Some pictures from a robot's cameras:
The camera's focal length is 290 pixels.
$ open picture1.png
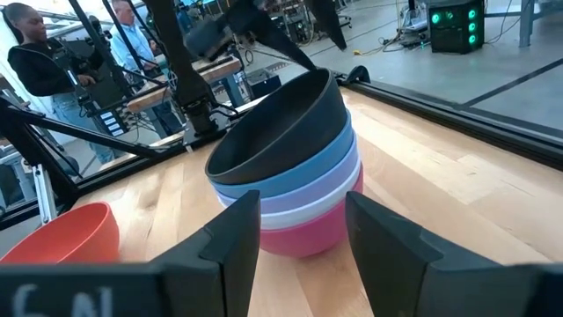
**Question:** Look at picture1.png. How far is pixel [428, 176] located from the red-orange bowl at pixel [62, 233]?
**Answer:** Measured in 3D, the distance from pixel [428, 176] to the red-orange bowl at pixel [62, 233] is 53.6 centimeters.

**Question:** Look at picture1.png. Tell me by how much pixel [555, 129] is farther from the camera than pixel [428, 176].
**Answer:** The range offset of pixel [555, 129] beyond pixel [428, 176] is 123.4 centimeters.

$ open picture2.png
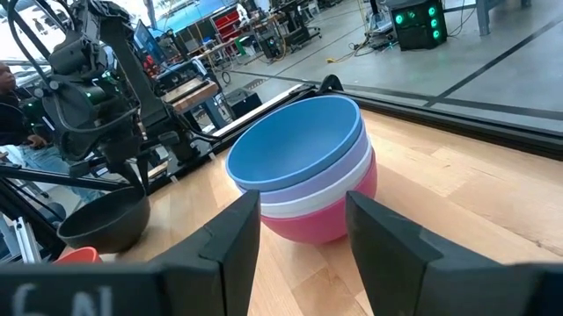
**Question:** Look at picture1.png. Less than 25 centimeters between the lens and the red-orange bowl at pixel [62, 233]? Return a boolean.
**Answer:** False

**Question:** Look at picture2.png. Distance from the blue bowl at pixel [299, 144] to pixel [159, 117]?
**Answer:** The actual distance between pixel [159, 117] and the blue bowl at pixel [299, 144] is close to 37.9 centimeters.

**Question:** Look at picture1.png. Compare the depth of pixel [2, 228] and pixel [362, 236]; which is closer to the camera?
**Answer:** Of pixel [362, 236] and pixel [2, 228], the one nearer the lens is pixel [362, 236].

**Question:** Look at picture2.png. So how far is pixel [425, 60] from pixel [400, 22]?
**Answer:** Going straight from pixel [425, 60] to pixel [400, 22] covers 64.7 centimeters.

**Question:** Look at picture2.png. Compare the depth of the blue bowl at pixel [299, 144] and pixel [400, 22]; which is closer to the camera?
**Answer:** The blue bowl at pixel [299, 144] and pixel [400, 22] differ in depth, and the closer of them is the blue bowl at pixel [299, 144].

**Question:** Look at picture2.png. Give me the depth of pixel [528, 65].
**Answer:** The distance from the camera to pixel [528, 65] is 203.4 centimeters.

